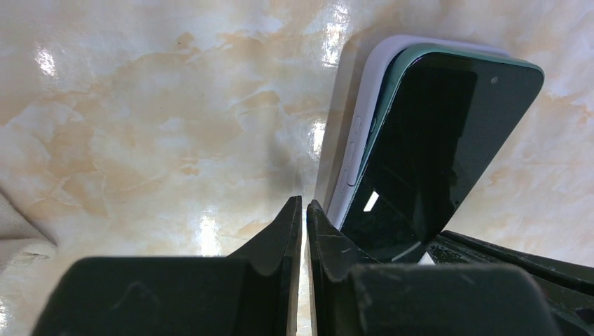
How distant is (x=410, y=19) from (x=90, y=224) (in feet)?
0.544

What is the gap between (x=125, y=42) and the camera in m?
0.103

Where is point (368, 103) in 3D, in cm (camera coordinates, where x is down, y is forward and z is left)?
(-2.6, 11.9, -2.6)

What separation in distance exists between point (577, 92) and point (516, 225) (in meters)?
0.104

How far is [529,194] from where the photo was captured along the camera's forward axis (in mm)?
211

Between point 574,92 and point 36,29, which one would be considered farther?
point 574,92

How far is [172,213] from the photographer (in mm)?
144

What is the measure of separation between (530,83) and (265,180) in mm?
124

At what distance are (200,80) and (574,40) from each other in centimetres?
18.3

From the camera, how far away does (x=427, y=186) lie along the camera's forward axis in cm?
15.0

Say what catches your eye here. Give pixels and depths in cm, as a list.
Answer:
- phone case [358,119]: 12.6 cm

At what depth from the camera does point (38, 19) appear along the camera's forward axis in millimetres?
94

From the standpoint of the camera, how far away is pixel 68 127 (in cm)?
11.2

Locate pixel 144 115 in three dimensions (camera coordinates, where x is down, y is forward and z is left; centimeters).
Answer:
(-2.1, 11.7, 6.1)

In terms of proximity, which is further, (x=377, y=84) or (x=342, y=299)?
(x=377, y=84)

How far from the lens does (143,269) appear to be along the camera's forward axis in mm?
32

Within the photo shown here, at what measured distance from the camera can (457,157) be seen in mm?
143
